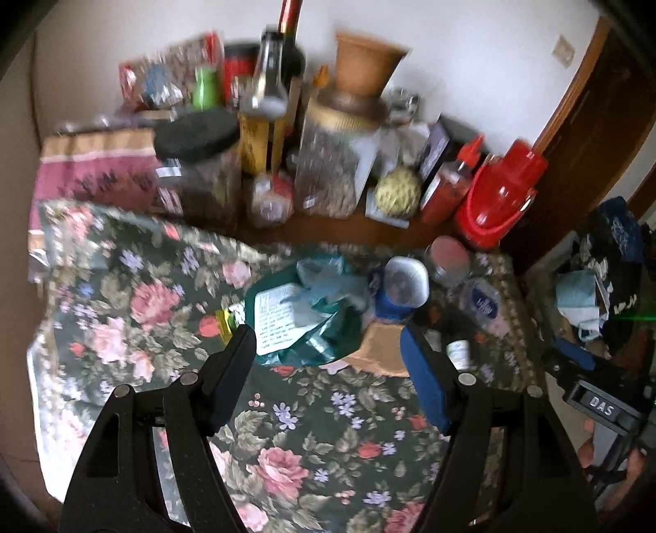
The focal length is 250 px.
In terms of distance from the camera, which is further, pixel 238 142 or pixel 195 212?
pixel 195 212

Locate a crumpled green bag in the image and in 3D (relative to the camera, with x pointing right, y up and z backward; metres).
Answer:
[316,324], at (-0.009, -0.047, -0.195)

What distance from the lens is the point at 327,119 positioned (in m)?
0.239

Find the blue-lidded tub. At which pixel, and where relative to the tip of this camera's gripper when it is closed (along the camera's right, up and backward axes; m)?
(404, 283), offset (0.082, 0.014, -0.132)

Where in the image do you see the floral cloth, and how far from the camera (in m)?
(135,295), 0.225 m

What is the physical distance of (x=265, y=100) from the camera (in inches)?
11.00

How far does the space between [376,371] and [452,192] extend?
0.277m

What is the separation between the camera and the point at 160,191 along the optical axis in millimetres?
211

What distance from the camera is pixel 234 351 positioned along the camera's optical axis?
8.7cm

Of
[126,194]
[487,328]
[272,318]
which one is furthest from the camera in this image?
[487,328]

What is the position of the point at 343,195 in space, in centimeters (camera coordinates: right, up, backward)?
(2.1, 9.4, -33.8)

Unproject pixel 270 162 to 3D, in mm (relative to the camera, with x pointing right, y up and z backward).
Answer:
(-83, 148, -338)

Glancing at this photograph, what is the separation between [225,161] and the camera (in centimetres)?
22.9

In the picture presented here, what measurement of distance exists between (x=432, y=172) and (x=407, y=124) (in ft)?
0.567

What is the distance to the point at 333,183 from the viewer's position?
0.315 meters

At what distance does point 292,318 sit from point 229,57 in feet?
1.271

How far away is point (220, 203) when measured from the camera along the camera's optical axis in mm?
270

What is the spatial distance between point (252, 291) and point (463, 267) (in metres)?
0.281

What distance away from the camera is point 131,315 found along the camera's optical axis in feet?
0.717

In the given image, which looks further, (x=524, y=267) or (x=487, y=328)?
(x=524, y=267)
